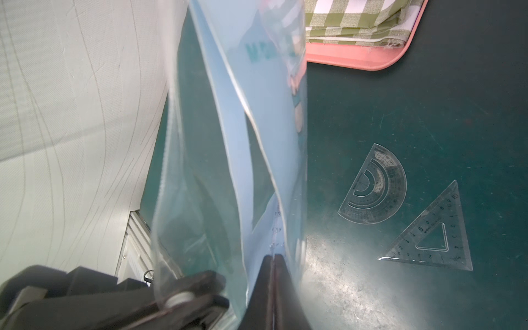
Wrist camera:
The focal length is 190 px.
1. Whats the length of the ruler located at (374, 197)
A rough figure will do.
Measured end to end, the ruler located at (374, 197) is approximately 88 millimetres.
